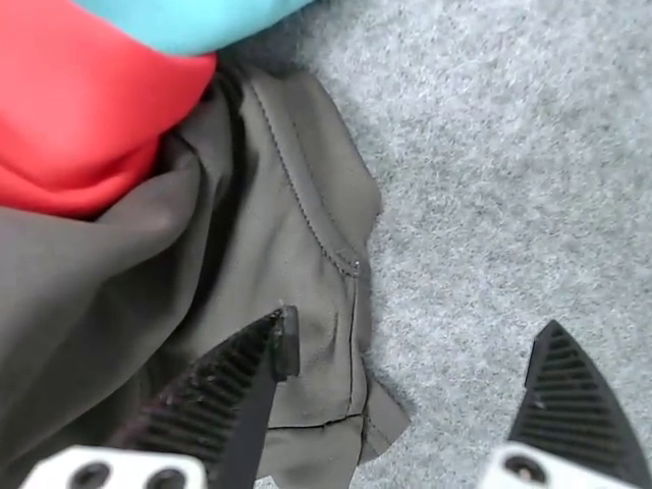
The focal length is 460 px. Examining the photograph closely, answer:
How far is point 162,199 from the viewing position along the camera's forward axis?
0.103 metres

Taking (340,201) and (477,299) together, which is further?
(477,299)

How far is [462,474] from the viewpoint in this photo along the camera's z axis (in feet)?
0.618

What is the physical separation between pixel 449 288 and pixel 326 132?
71 millimetres

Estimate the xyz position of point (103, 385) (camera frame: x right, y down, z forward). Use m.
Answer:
(-0.052, 0.035, 0.114)

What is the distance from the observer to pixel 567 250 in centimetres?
15.9

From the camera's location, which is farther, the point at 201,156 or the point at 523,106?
the point at 523,106

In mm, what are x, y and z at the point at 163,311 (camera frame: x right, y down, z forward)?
(-40, 18, 122)

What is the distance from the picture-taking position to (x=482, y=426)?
181mm

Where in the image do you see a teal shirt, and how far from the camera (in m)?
(183, 21), 0.098 m

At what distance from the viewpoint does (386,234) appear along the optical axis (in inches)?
6.19

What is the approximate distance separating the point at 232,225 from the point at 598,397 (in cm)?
9.3

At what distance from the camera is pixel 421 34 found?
0.139 metres

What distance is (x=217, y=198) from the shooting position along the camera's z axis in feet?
0.413

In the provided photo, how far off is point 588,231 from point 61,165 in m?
0.157

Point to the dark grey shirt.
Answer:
(152,265)

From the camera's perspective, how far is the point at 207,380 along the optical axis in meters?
0.096

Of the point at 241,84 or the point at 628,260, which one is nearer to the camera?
the point at 241,84

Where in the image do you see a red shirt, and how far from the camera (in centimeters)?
(82, 113), 9.4 centimeters

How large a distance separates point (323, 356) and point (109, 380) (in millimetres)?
67
